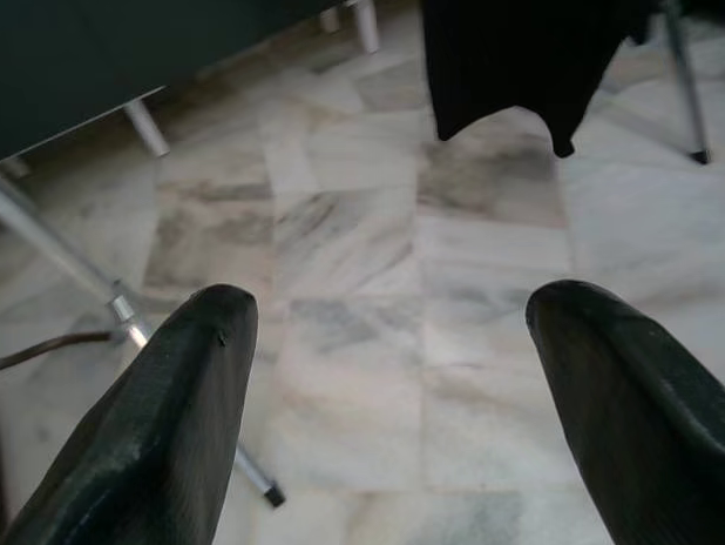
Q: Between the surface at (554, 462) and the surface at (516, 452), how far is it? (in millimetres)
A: 53 mm.
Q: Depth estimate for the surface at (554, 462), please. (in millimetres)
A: 697 mm.
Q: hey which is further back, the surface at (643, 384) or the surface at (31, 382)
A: The surface at (31, 382).
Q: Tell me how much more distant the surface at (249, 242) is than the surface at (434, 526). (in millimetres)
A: 410 mm.
